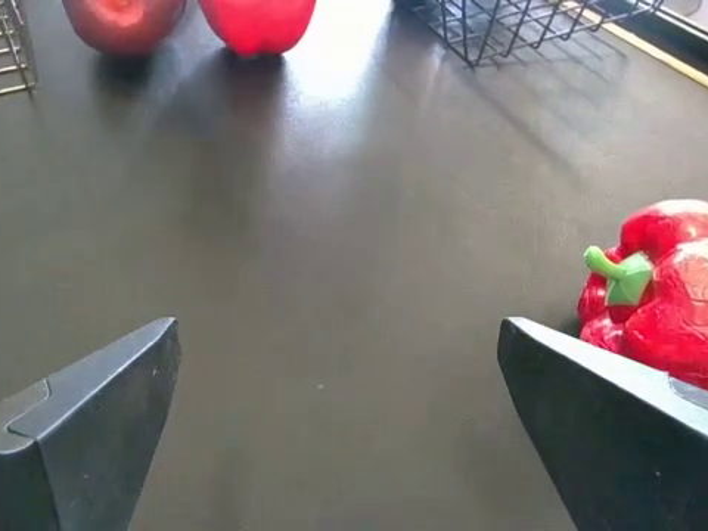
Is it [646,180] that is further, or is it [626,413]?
[646,180]

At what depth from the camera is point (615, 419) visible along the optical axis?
0.077m

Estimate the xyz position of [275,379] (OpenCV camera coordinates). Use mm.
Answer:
(-30, 43, 178)

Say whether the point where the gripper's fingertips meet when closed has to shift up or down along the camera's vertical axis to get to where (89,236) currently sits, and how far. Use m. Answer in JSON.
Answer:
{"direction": "up", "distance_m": 0.032}

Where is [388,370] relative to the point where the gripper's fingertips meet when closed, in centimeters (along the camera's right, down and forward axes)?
(1.3, 2.2, 7.7)

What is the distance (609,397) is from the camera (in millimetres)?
78

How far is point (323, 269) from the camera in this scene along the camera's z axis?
214 mm

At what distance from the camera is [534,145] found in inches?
11.57

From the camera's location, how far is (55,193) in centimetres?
22.3

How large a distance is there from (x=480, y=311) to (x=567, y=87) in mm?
215

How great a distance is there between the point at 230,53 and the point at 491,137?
0.183m

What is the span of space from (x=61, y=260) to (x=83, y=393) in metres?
0.161

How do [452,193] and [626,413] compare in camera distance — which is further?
[452,193]

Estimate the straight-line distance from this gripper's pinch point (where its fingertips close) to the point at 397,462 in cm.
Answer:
7.5

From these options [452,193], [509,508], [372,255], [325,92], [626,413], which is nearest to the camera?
[626,413]

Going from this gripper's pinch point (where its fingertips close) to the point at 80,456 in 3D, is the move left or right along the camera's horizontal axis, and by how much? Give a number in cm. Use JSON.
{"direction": "left", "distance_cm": 3.9}

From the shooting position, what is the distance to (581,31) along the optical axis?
40.3 cm

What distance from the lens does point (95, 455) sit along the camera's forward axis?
0.223 ft

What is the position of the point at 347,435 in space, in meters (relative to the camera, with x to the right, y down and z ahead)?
(-0.003, 0.060, 0.168)

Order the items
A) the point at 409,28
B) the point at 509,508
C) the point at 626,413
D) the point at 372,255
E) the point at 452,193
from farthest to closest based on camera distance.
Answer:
1. the point at 409,28
2. the point at 452,193
3. the point at 372,255
4. the point at 509,508
5. the point at 626,413

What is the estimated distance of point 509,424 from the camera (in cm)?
17.9

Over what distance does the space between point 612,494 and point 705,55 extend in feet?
1.364

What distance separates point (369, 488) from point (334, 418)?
2.6 cm

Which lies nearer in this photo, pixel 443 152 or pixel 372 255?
pixel 372 255

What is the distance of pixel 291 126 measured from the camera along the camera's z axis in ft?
0.912

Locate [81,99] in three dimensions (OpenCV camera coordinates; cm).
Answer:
(-16.5, -10.1, 27.5)

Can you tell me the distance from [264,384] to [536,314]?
0.119 metres
